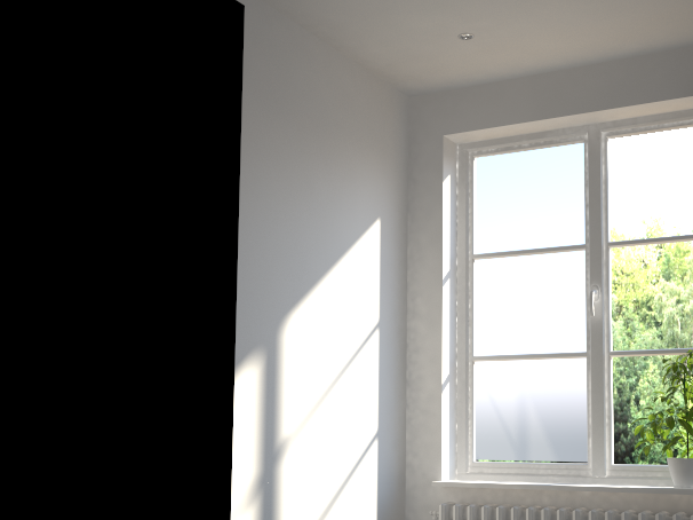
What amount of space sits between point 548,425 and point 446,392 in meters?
0.46

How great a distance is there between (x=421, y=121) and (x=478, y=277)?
756 millimetres

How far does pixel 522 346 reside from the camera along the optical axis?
444cm

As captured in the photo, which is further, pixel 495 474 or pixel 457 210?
pixel 457 210

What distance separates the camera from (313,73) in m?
4.03

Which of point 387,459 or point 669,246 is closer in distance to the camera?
point 387,459

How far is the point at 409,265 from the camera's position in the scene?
458 centimetres

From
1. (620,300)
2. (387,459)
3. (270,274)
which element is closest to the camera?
(270,274)

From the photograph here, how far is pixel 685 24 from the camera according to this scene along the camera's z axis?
389 centimetres

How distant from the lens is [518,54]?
420 centimetres

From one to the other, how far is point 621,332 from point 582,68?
315 inches

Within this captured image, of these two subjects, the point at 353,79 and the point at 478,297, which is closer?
the point at 353,79

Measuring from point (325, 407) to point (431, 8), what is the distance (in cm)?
154

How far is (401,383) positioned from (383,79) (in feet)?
4.38

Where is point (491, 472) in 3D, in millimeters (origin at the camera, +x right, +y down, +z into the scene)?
(636, 931, 4388)

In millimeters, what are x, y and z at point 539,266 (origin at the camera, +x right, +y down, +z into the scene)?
(850, 29, 4463)

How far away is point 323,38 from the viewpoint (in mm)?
4083

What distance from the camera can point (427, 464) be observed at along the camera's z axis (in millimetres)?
4373

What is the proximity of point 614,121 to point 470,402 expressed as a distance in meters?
1.36

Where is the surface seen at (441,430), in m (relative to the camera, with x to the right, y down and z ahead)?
(0.42, 0.74, 4.36)

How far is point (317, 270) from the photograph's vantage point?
155 inches

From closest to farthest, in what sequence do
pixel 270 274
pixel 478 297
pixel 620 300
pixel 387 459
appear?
pixel 270 274, pixel 387 459, pixel 478 297, pixel 620 300

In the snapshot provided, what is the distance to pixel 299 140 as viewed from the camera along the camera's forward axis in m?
3.89
